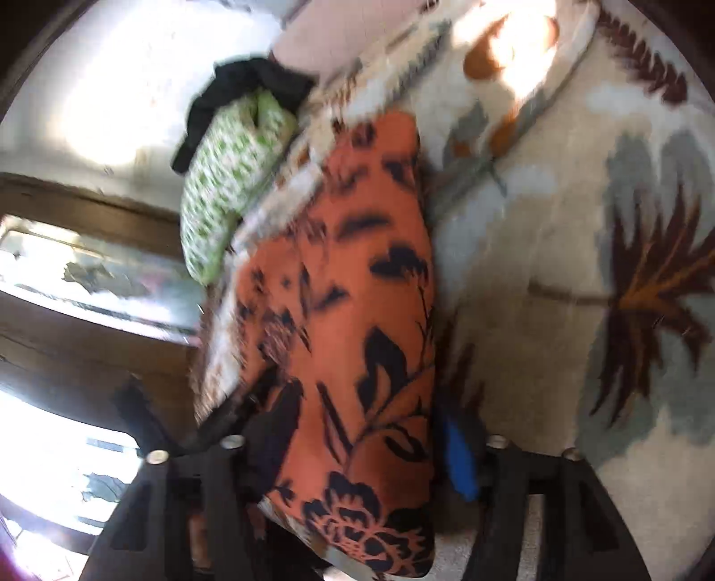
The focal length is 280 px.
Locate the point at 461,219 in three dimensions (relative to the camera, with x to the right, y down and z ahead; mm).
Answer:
(59, -58, 150)

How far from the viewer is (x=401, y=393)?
0.10m

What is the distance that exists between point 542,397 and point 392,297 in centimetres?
7.8

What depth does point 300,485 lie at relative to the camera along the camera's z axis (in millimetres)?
123

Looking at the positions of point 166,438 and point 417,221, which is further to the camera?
point 166,438

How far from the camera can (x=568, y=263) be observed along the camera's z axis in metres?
0.10

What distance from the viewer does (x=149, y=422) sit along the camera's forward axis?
0.498 feet

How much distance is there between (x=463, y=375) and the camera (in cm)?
12.8

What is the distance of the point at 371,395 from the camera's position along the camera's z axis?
101 millimetres

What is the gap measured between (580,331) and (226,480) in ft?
0.45

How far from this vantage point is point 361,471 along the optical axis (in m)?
0.10

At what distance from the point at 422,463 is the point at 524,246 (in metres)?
0.11

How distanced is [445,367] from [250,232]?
51.5cm

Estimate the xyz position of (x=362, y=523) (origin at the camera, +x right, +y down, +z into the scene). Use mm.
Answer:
(0, 88, 92)

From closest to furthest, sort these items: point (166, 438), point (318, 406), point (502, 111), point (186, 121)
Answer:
point (318, 406), point (502, 111), point (166, 438), point (186, 121)

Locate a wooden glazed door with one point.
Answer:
(90, 286)

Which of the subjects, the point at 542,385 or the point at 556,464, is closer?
the point at 556,464

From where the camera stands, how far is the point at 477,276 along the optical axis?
5.30 inches
